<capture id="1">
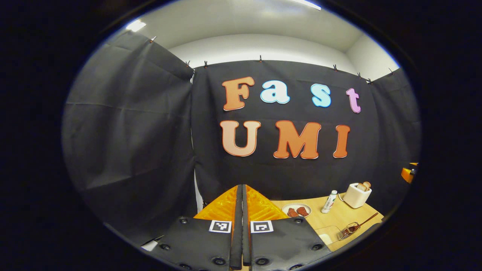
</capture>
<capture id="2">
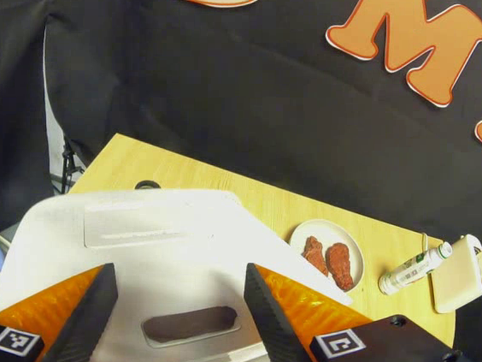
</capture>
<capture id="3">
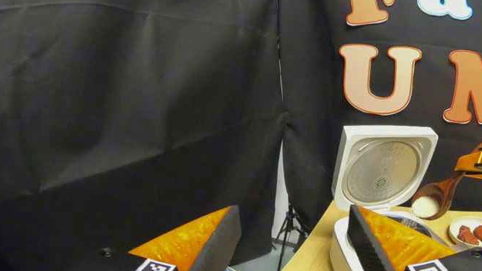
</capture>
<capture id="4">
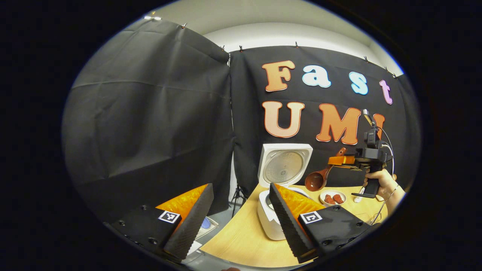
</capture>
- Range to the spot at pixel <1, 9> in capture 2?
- Around 308 millimetres.
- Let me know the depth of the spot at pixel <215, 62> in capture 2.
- Around 526 millimetres.
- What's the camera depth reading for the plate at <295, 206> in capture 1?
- Around 603 millimetres.
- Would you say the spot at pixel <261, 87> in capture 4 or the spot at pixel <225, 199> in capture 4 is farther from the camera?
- The spot at pixel <225, 199> in capture 4.
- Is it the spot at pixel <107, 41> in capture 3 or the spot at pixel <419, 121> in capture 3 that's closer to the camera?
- The spot at pixel <107, 41> in capture 3.
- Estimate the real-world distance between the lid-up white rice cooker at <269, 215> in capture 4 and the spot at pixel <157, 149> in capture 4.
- Around 582 millimetres.
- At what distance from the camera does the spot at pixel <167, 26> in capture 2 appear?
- Around 478 millimetres.
